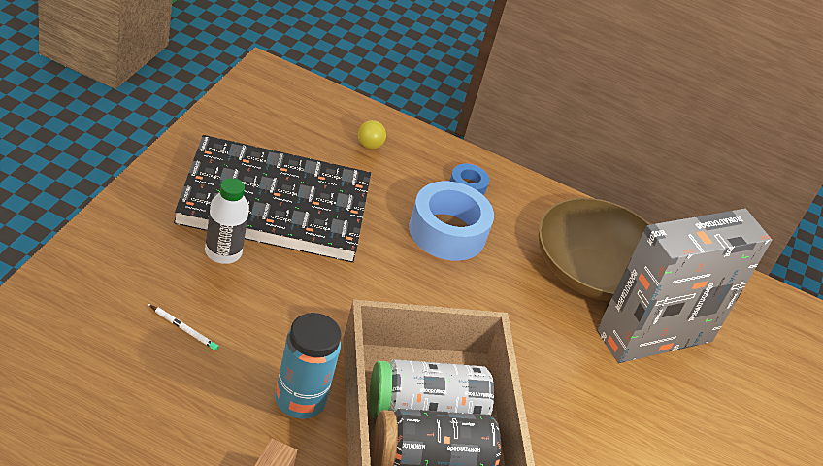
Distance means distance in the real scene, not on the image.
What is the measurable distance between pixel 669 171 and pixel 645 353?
1149mm

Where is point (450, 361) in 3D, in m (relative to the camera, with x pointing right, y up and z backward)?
(0.051, -0.166, -1.528)

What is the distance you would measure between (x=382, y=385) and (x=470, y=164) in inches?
20.21

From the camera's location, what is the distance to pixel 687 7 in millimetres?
2431

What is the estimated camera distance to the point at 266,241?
161.3 cm

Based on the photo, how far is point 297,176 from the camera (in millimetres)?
1693

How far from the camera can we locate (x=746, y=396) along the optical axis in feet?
5.243

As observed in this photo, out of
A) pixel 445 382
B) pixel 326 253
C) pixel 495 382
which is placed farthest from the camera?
pixel 326 253

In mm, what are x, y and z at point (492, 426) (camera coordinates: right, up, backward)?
(93, -223, -1364)

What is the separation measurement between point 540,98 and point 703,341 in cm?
115.9

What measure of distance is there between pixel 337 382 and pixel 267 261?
21.7 cm

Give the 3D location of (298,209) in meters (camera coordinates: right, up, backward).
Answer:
(-0.157, 0.033, -1.645)

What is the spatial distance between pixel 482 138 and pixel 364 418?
1.572 metres

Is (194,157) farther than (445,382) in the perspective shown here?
Yes

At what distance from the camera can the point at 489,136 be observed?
2.825 metres

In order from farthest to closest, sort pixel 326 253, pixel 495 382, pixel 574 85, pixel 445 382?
pixel 574 85 > pixel 326 253 > pixel 495 382 > pixel 445 382

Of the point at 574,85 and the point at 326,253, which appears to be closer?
the point at 326,253

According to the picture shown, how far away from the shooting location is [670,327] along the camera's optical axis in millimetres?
1578

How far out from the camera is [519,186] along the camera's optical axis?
181.5 centimetres

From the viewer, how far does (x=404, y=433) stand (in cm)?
133.3

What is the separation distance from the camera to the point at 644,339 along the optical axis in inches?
61.92

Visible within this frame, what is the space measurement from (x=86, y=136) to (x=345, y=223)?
1.412 metres
